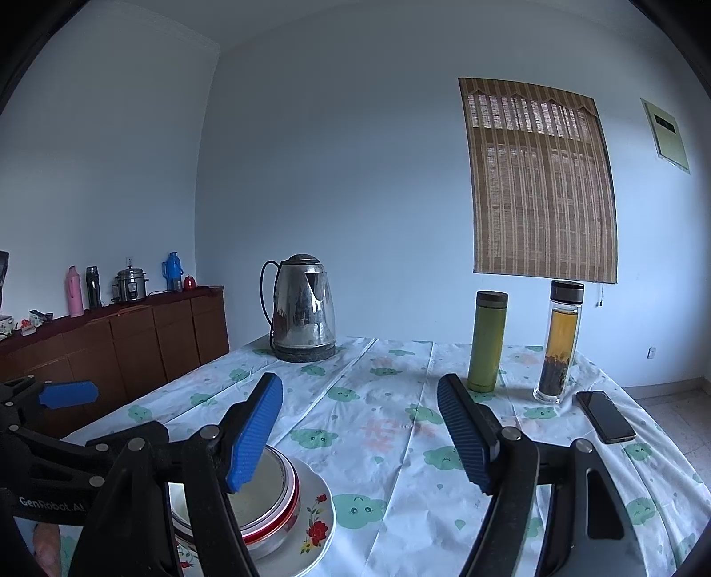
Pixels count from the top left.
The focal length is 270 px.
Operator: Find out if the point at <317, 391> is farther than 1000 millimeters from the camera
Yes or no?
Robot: no
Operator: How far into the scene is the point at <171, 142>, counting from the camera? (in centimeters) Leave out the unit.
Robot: 183.9
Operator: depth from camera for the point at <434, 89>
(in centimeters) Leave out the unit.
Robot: 144.7
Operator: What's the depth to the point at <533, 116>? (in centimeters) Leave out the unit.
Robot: 130.0
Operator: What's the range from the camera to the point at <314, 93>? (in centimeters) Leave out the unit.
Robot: 171.6
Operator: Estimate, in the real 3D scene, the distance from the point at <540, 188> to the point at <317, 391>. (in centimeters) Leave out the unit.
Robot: 185.6
